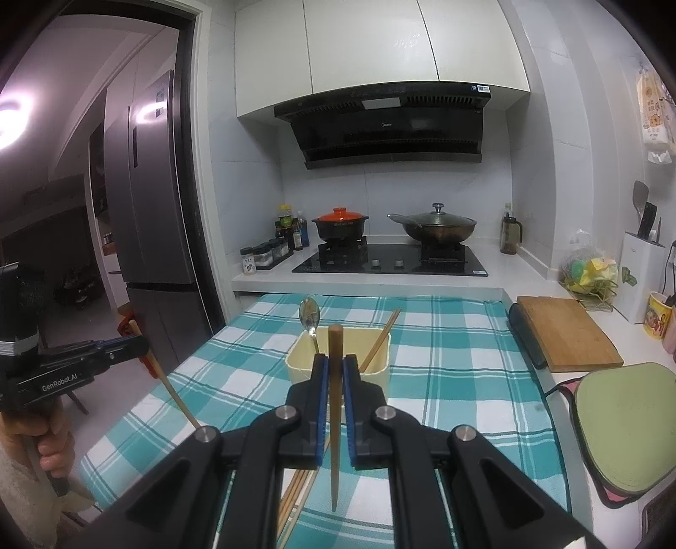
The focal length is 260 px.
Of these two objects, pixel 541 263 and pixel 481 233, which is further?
pixel 481 233

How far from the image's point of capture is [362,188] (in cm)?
128.0

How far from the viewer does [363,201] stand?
1310 mm

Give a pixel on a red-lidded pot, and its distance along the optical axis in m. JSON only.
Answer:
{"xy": [340, 224], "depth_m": 1.044}

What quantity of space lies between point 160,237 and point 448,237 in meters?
1.259

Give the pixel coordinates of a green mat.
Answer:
[629, 426]

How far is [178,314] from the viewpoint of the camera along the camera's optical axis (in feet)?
3.856

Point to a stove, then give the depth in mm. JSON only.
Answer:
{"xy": [388, 259], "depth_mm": 1043}

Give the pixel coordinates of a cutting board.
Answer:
(564,331)

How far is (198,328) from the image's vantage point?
115.1 cm

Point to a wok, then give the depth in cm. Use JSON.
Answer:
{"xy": [437, 224], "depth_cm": 88.0}

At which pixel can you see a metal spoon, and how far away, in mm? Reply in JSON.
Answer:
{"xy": [310, 314], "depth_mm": 472}

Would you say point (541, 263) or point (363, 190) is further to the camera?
point (363, 190)

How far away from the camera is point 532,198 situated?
2.619ft

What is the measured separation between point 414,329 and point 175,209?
1033 mm

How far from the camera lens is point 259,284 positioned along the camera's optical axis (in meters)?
0.991

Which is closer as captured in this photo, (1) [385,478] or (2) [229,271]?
(1) [385,478]

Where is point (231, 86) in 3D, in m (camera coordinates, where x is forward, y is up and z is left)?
(0.843, 0.943, 0.467)

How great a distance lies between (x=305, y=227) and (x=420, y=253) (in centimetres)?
65.6

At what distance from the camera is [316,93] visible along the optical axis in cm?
80.7

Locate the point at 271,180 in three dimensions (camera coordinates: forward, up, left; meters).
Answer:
(1.275, 0.602, 0.335)

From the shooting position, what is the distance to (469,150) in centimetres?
95.3

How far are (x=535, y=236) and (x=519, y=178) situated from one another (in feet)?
1.014
